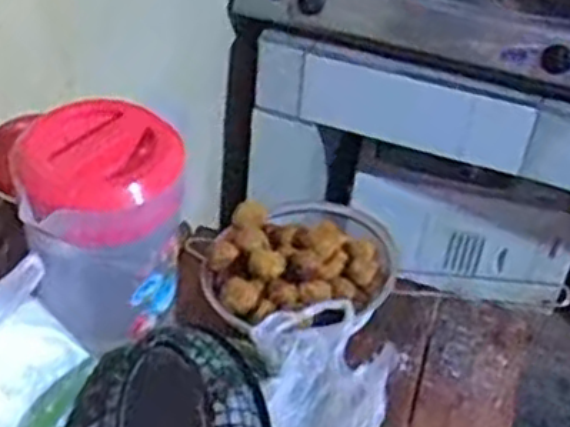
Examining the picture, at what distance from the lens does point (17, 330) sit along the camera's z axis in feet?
2.225

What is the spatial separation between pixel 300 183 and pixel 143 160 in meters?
1.138

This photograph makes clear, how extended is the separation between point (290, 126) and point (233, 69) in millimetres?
154

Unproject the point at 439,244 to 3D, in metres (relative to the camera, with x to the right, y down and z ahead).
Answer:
(0.324, 0.063, 1.914)

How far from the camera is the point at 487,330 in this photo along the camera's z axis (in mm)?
894

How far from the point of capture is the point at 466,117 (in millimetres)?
1560

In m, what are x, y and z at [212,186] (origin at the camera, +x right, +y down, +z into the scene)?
(-0.145, -0.056, 1.768)

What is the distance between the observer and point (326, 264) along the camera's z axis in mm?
811

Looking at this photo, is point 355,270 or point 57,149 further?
point 355,270

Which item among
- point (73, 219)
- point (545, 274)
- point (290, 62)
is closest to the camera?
point (73, 219)

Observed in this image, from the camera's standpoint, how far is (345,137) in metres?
1.690

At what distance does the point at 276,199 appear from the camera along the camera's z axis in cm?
180.6

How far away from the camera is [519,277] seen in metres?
1.936

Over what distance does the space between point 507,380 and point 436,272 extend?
1.101m

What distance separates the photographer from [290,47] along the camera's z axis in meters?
1.608

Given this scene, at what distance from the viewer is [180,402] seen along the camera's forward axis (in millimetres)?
649

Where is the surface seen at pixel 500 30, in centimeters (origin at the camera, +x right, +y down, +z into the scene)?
(37.0, -31.5, 152.4)

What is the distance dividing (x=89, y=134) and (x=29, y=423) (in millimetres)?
216

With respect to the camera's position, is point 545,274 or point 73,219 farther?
point 545,274

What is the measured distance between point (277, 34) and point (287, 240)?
0.851 metres

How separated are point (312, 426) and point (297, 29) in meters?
1.033

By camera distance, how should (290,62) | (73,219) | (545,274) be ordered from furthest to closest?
(545,274), (290,62), (73,219)
